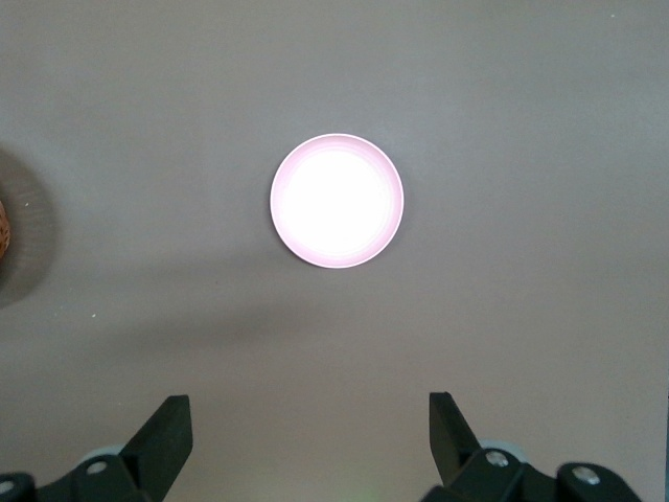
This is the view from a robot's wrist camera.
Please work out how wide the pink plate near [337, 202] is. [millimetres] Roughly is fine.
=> 197mm
